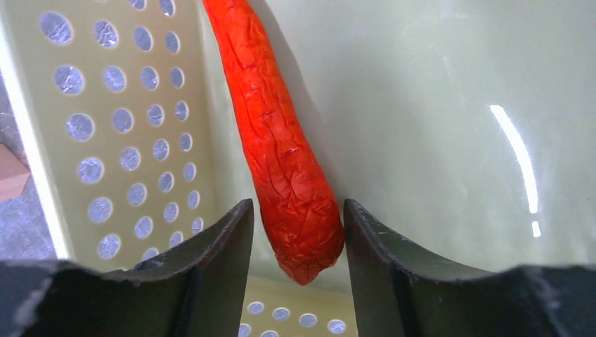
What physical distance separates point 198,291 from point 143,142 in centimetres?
7.8

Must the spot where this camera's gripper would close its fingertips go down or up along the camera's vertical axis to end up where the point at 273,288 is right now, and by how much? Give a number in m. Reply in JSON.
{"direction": "down", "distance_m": 0.050}

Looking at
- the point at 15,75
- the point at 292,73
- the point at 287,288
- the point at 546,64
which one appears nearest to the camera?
the point at 15,75

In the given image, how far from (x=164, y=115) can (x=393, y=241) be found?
0.346ft

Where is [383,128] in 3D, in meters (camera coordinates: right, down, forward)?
(0.036, -0.018, 0.134)

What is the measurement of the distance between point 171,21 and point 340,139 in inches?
3.54

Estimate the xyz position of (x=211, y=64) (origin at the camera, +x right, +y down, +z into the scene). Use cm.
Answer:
(-4.6, -5.3, 15.1)

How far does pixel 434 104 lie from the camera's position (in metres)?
0.125

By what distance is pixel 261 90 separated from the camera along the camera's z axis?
12.1cm

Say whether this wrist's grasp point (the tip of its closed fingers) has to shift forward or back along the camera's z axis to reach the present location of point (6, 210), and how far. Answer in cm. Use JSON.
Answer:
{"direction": "forward", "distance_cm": 9.8}

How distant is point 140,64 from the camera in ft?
0.383

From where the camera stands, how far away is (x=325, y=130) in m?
0.143

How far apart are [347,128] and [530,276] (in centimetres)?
11.1

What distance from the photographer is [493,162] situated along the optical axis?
0.124 metres

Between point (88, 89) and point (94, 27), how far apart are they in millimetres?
21

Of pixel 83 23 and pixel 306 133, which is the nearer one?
pixel 83 23

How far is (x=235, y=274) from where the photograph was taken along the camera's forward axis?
103 millimetres

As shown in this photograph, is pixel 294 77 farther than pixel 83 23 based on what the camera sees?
Yes

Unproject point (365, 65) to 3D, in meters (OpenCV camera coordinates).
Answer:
(0.027, -0.044, 0.129)

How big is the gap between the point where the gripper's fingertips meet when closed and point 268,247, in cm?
3.9

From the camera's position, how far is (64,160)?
0.310 feet

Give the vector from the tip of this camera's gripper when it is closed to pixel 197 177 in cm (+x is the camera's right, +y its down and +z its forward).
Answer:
(-5.2, -1.4, 0.6)

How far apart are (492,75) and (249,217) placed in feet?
0.369

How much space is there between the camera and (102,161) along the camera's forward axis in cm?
10.6

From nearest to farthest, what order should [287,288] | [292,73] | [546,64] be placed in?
1. [546,64]
2. [292,73]
3. [287,288]

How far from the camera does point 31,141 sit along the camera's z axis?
0.287 ft

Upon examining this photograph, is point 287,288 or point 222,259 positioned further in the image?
point 287,288
